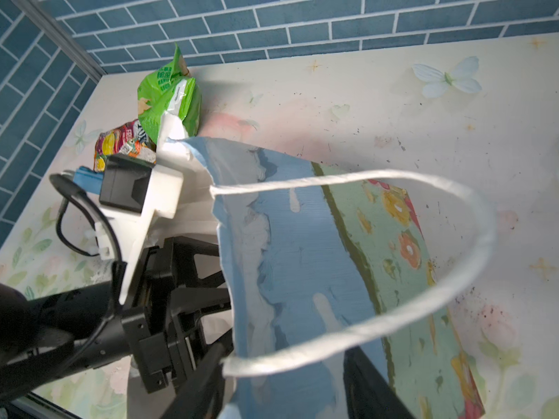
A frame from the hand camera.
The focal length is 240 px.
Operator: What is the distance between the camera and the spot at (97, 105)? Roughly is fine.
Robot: 67 cm
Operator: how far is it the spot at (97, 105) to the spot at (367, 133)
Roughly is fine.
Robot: 72 cm
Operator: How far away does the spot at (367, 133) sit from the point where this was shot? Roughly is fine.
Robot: 43 cm
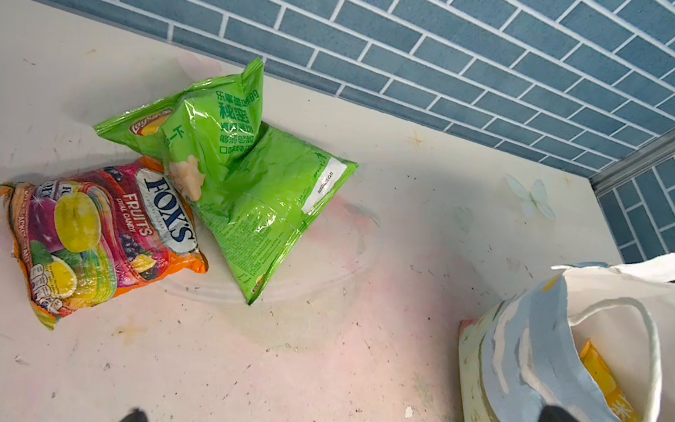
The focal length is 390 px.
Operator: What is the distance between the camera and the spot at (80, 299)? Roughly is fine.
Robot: 31 cm
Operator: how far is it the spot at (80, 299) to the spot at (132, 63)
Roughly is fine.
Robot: 27 cm
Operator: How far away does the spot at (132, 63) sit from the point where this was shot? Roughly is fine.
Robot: 45 cm
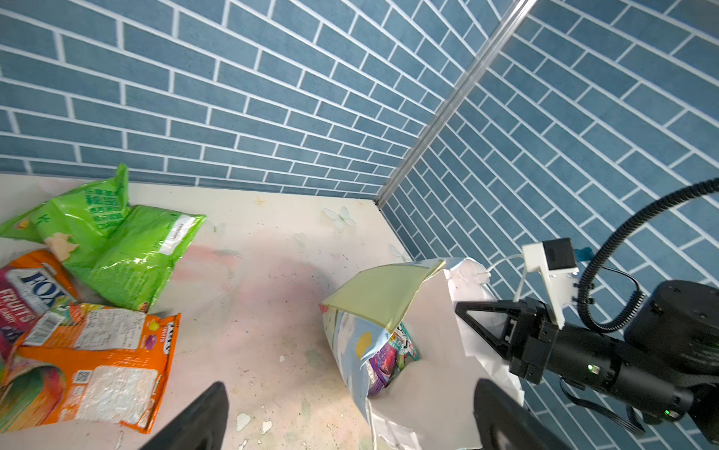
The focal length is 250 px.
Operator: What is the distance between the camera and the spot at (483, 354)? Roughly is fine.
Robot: 33 cm
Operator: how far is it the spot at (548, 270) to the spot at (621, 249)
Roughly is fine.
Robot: 47 cm
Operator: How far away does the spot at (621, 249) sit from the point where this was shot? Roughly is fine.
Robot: 55 cm
